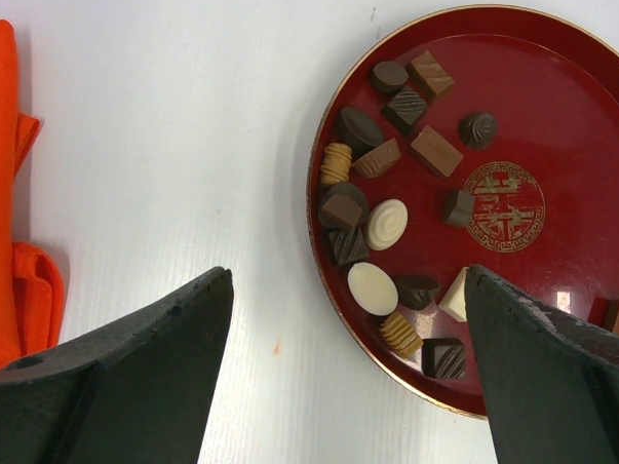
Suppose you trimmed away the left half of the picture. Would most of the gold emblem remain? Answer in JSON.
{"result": "yes"}
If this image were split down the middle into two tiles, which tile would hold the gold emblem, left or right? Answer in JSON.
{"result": "right"}
